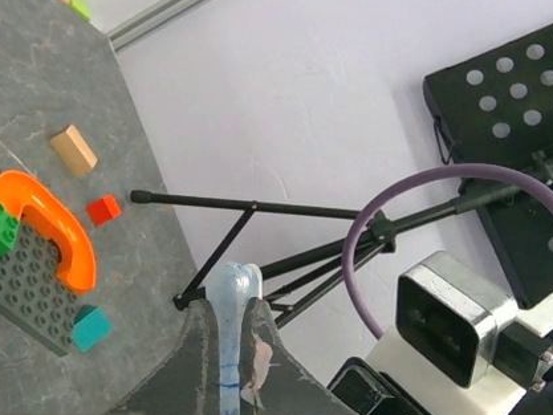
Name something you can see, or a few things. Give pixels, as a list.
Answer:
- translucent bluish cap [234, 288]

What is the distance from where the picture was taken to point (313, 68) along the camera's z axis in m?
0.910

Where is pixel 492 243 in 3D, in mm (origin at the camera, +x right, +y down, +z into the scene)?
(292, 50, 795)

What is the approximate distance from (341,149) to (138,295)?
15.63 inches

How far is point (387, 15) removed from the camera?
35.17 inches

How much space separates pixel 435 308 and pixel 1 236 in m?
0.327

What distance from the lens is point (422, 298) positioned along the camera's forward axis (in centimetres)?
23.2

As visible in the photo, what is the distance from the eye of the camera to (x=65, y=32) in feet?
2.558

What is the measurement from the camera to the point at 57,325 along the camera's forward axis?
461mm

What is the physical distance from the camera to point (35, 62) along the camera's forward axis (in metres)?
0.660

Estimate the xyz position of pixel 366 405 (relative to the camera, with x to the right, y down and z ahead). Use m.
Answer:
(0.036, 0.079, 0.227)

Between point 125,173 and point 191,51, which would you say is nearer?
point 125,173

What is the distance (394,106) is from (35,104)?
0.508 metres

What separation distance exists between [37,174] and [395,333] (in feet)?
1.394

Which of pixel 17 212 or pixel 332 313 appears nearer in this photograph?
pixel 17 212

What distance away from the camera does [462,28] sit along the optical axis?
865mm

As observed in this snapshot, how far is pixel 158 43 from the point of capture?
3.211ft
